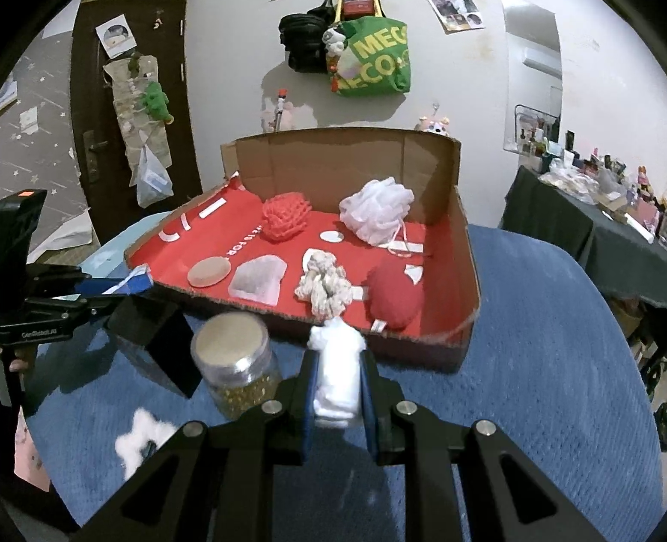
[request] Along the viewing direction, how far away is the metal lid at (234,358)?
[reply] That's 105 millimetres.
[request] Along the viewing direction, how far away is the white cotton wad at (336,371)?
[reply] That's 97 millimetres.
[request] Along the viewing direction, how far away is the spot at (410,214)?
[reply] That's 372 millimetres.
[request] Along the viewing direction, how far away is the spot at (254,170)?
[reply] That's 412 millimetres.
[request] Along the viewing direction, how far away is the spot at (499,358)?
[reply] That's 175 millimetres.
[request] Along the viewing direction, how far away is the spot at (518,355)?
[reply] That's 175 millimetres.
